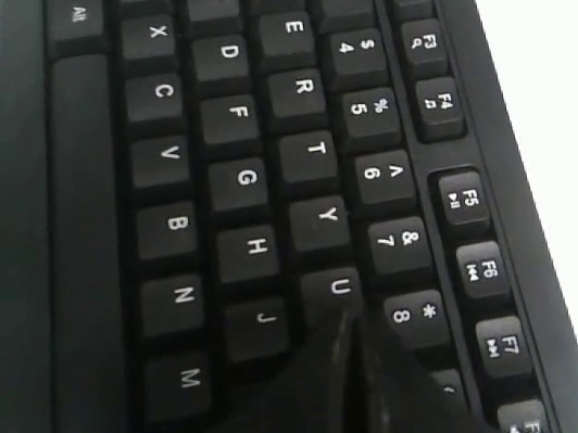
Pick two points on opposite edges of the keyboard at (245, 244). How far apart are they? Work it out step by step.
Physical span ~ 12.5 cm
Endpoints: (50, 247), (542, 240)
Span in pixels = sqrt((542 - 50)**2 + (247 - 240)**2) = 492 px
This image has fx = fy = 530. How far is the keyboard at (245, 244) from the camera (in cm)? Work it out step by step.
Distance from the camera = focal length * physical span / span in pixels = 530 * 12.5 / 492 = 13.5 cm
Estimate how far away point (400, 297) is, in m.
0.131
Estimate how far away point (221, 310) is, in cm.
13.0
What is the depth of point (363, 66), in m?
0.150
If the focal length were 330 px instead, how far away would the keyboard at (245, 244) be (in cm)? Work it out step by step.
Distance from the camera = focal length * physical span / span in pixels = 330 * 12.5 / 492 = 8.4 cm
